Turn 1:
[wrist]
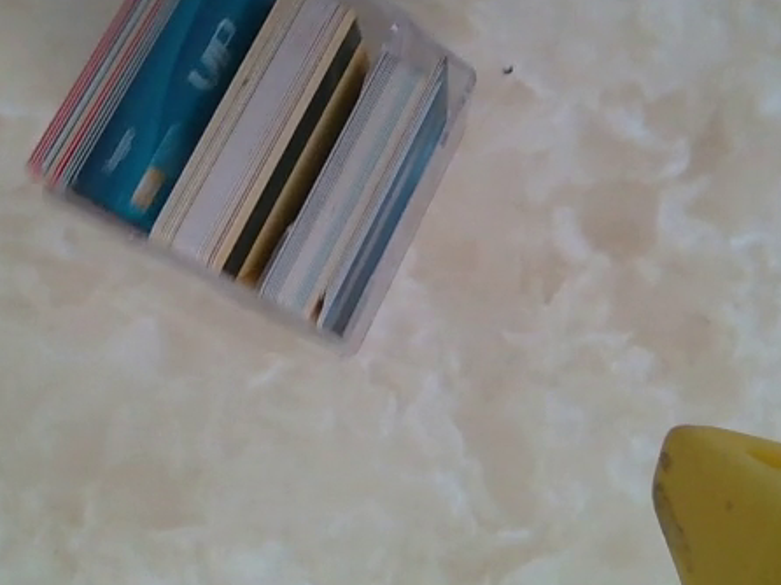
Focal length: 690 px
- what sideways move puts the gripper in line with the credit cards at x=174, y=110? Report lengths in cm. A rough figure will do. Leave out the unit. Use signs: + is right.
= -4
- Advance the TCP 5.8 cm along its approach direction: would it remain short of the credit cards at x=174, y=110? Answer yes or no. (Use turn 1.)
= yes
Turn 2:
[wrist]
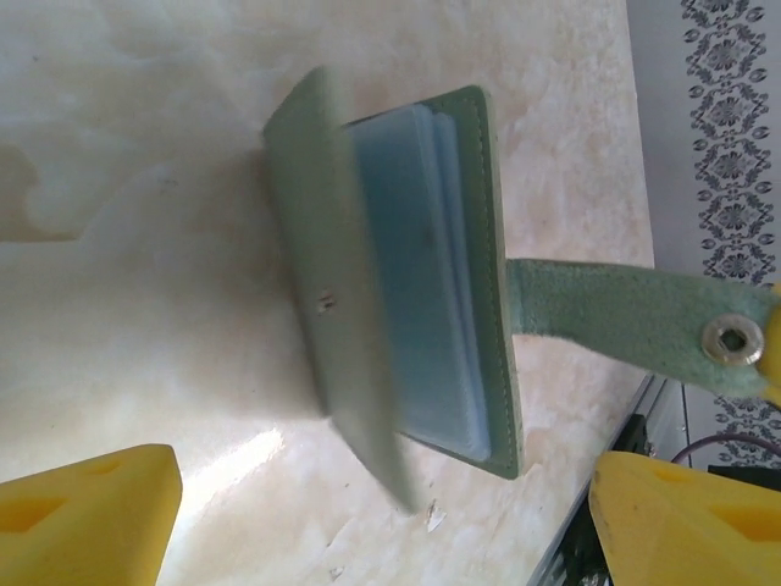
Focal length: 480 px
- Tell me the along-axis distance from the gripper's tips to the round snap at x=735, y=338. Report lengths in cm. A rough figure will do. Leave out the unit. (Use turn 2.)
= 1
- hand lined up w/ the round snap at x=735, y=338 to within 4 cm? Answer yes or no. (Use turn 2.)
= no
